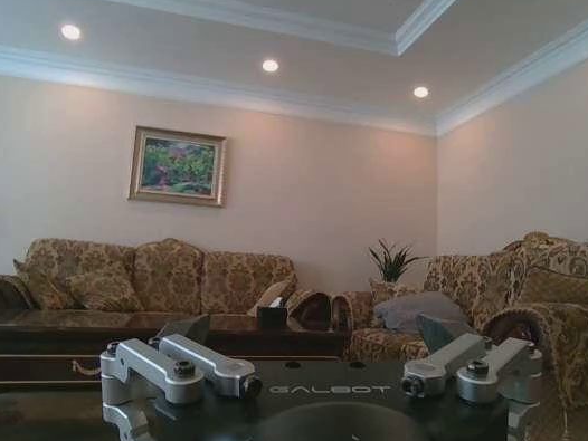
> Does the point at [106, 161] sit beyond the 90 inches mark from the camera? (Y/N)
Y
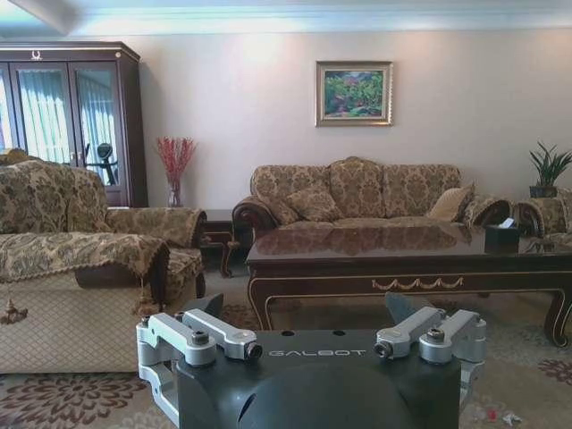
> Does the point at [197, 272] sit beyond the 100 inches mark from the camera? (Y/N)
N
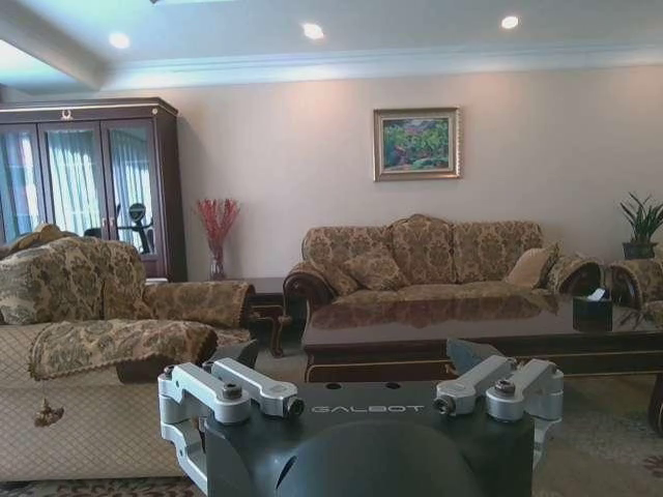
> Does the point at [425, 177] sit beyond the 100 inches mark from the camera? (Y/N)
Y
